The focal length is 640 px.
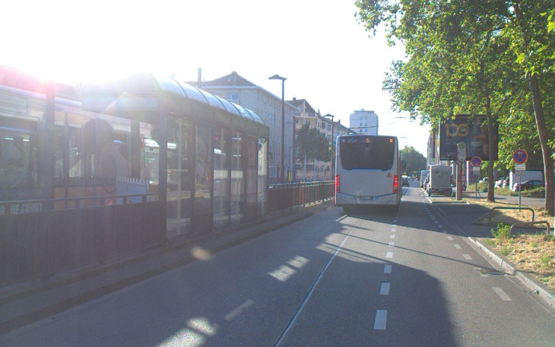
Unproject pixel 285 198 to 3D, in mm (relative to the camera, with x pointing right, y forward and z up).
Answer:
(288, 22292, -823)

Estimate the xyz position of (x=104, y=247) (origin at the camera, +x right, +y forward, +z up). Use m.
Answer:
(-2.42, 9.22, -0.99)

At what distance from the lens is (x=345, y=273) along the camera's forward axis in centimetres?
1013

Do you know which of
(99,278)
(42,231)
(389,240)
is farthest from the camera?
(389,240)

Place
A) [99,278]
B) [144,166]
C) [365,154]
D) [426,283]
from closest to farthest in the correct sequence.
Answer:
[99,278] → [426,283] → [144,166] → [365,154]

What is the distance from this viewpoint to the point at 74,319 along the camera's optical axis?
6631 millimetres

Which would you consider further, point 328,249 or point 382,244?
point 382,244

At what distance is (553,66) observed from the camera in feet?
35.1

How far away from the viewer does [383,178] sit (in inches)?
972

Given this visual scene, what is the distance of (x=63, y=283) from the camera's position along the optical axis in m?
7.82

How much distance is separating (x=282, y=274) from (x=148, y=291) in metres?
2.34

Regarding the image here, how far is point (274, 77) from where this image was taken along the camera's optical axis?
22.6m

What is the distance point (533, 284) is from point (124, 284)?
5.74 m

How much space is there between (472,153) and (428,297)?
3420cm

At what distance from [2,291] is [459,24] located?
17.0 metres

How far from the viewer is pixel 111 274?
881 centimetres

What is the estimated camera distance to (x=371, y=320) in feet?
22.5

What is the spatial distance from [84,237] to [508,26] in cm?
1851

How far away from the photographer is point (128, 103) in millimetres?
11655

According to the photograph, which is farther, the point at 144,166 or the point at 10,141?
the point at 144,166

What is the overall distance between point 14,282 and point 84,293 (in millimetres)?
735

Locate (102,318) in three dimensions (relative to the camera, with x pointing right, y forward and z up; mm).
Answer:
(-1777, 6700, -1409)

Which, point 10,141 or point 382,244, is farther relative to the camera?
point 382,244
